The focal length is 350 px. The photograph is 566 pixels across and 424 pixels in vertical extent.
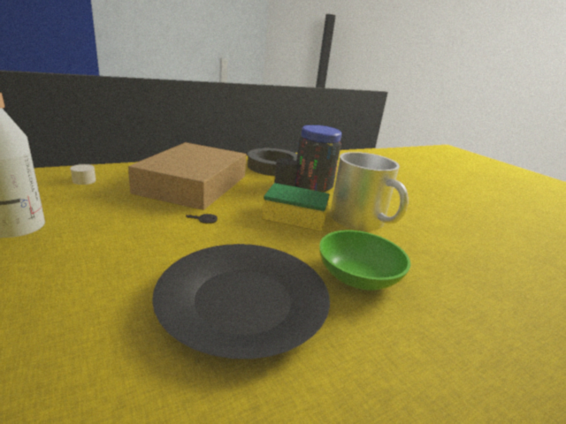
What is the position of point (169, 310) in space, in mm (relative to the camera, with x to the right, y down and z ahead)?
(-95, 82, 289)

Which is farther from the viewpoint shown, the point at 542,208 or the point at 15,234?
the point at 542,208

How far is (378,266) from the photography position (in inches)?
15.70

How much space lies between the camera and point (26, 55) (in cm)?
214.3

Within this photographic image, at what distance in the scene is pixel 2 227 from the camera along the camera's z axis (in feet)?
1.23

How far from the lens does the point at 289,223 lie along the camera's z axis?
0.48 meters

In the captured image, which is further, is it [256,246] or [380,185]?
[380,185]

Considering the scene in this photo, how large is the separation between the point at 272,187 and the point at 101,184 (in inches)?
10.60

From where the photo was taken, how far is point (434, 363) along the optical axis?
0.28 meters

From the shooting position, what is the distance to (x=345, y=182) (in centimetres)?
47.6

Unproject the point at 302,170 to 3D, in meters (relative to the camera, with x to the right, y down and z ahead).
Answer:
(0.034, -0.071, 0.587)

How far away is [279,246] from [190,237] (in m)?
0.11

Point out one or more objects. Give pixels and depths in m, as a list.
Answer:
- sponge (295, 207): 0.465 m
- jar (317, 157): 0.568 m
- box (187, 175): 0.490 m
- mug (366, 192): 0.464 m

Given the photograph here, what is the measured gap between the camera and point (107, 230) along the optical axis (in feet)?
1.37

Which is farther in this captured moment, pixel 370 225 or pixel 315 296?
pixel 370 225

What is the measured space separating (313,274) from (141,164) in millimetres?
313

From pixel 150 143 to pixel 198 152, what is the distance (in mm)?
412

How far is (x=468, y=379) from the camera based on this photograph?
0.27 meters
